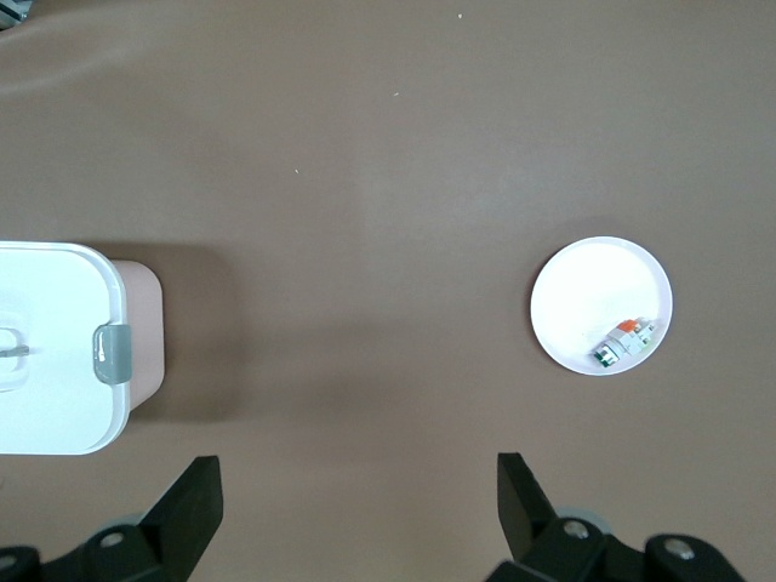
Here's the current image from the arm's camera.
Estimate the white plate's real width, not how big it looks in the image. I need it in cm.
Roughly 18.6cm.
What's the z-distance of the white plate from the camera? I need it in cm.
It's 62.8cm away.
